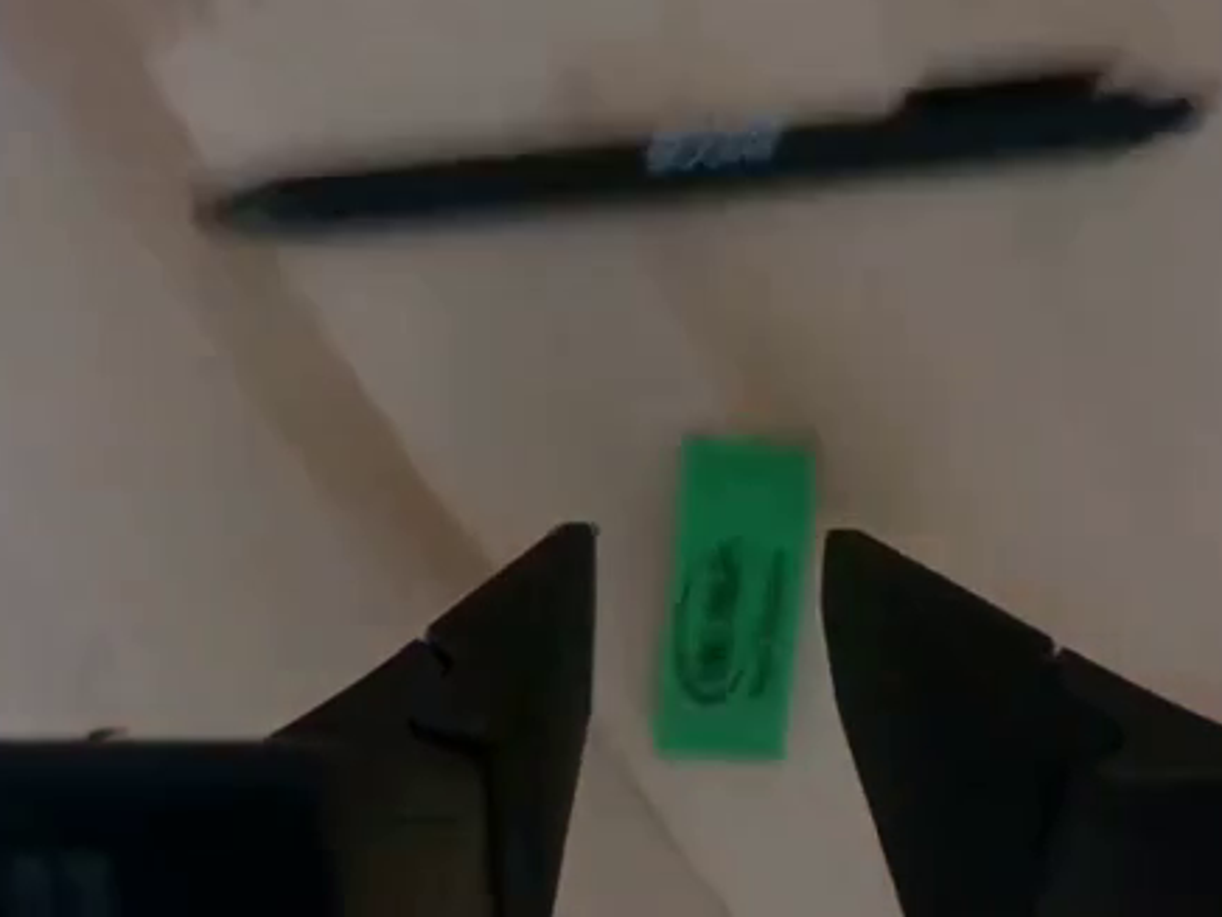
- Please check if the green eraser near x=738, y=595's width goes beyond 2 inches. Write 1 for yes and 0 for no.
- 0
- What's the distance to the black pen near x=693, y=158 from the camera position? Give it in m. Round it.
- About 0.13 meters
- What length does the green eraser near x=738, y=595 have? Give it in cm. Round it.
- About 5 centimeters
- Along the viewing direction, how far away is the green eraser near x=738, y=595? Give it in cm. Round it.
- About 14 centimeters
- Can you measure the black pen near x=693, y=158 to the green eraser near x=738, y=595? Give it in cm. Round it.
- About 7 centimeters
